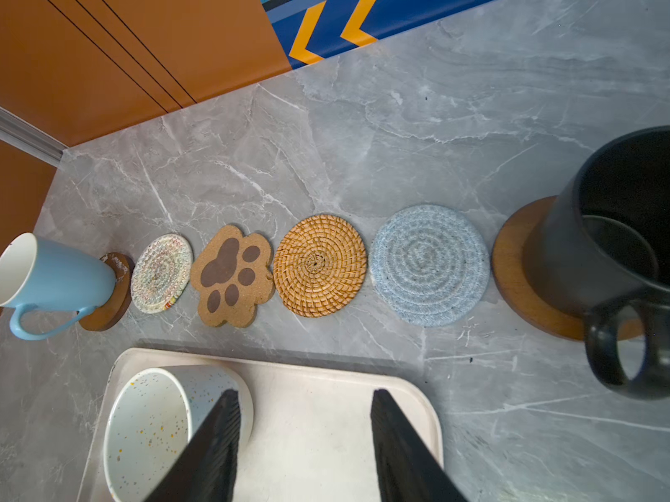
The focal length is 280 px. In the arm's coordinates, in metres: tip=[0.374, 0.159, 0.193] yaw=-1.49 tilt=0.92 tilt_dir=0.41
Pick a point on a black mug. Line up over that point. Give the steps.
Black mug: at (635, 226)
Where the gripper would land: (387, 379)
Gap right in the picture ~ 0.185 m
Gap up in the picture ~ 0.094 m
Picture right, in the arm's axes = (cos(yaw), sin(yaw)) = (cos(-1.49), sin(-1.49)) = (0.081, -0.997)
Picture up, in the arm's axes = (-sin(yaw), cos(yaw)) = (0.997, 0.081)
Move = gap right * picture right + gap up * picture up = 0.185 * (0.081, -0.997) + 0.094 * (0.997, 0.081) = (0.109, -0.177) m
New position = tip + move = (0.374, 0.159) + (0.109, -0.177) = (0.483, -0.018) m
Distance to move = sqrt(0.109**2 + (-0.177)**2) = 0.208 m
Lined up to begin with (within 0.02 m)? 0.208 >= 0.02, so no
